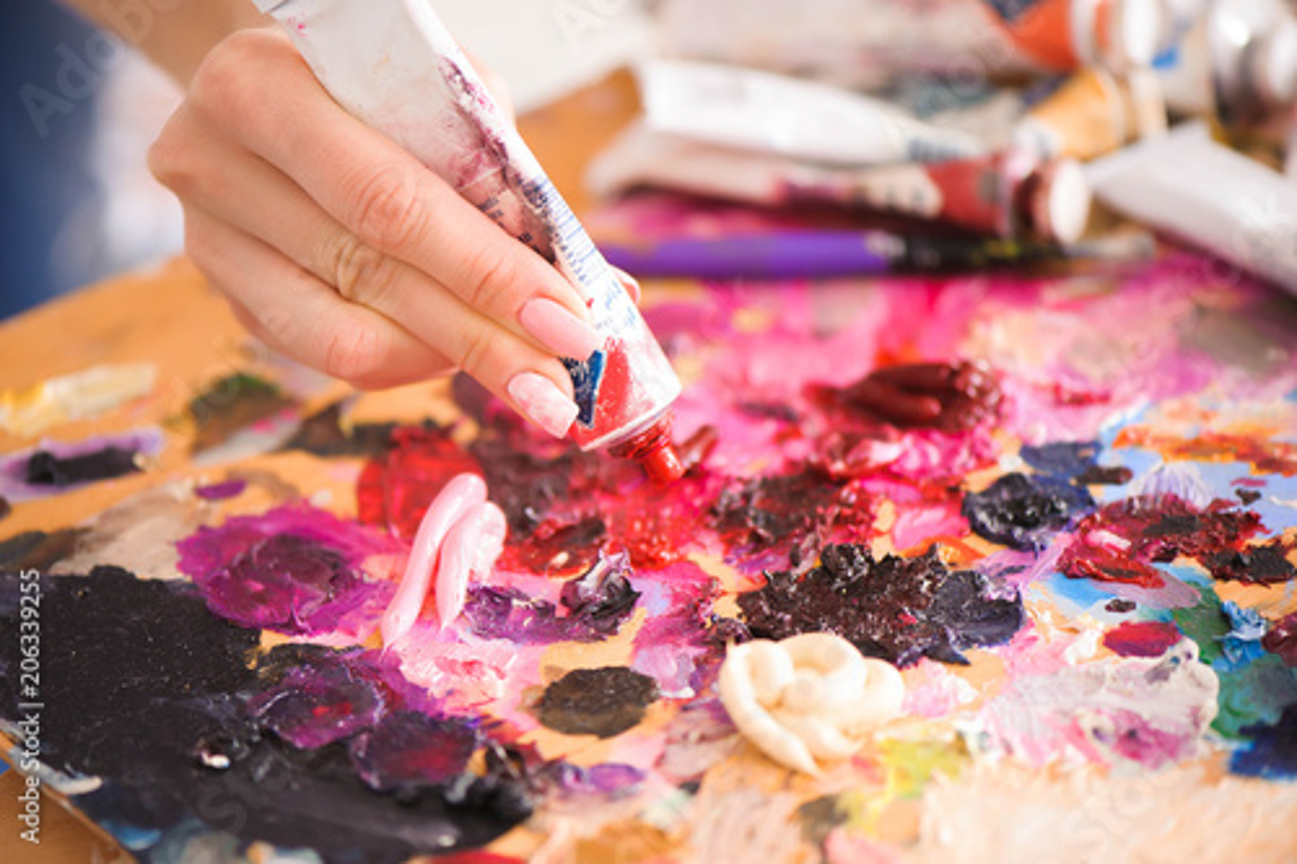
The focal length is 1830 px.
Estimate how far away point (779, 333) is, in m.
0.412
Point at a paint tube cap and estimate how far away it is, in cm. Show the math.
Position in the image: (1059, 201)
Endpoints: (1059, 242), (1062, 159)
Apparent size = sqrt((1062 - 1059)^2 + (242 - 159)^2) = 83 px
Real size: about 1.9 cm
Depth = focal length * real size / apparent size = 1830 * 1.9 / 83 = 41.9 cm
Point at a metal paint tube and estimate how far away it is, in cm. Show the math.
Position in the image: (891, 190)
Endpoints: (595, 164), (1088, 206)
Apparent size = sqrt((1088 - 595)^2 + (206 - 164)^2) = 495 px
Real size: about 11.8 cm
Depth = focal length * real size / apparent size = 1830 * 11.8 / 495 = 43.6 cm
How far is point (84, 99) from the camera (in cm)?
52.7
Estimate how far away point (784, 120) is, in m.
0.462
